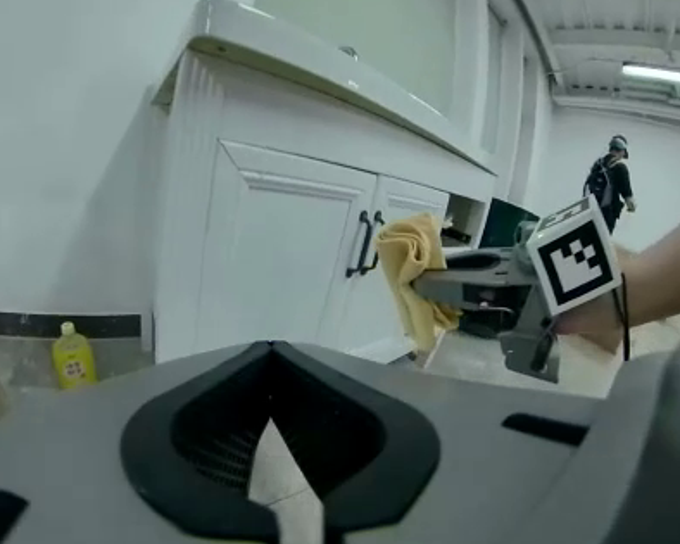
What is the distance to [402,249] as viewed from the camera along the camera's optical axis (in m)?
0.276

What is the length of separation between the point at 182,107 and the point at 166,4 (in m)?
0.629

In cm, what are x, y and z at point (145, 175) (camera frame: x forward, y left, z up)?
(54.4, 52.4, 25.0)

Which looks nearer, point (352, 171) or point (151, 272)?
point (352, 171)

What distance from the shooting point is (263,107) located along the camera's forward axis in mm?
258

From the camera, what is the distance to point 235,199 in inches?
11.31

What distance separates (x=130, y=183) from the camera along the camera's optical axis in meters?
0.525

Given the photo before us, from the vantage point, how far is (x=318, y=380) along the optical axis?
0.287 ft

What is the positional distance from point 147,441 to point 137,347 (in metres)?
0.914

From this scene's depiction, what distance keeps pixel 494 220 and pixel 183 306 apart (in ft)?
3.661

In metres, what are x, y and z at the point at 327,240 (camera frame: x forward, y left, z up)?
(0.429, 0.020, 0.050)

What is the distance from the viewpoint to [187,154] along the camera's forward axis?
22.3 cm

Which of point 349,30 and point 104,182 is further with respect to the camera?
point 349,30

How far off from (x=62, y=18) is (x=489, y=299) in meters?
1.013

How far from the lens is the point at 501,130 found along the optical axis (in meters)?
1.884

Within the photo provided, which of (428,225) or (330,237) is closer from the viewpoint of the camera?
(428,225)

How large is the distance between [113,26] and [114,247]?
63.5 centimetres

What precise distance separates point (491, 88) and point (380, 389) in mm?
2555

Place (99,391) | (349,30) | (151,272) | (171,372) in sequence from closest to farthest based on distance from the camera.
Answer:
(99,391) → (171,372) → (151,272) → (349,30)

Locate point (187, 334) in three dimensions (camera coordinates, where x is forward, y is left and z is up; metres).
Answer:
(0.324, 0.204, -0.095)

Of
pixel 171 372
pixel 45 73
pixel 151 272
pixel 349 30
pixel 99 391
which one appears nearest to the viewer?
pixel 99 391

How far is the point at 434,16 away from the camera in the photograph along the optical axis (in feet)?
3.962

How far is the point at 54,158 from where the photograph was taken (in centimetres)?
35.7
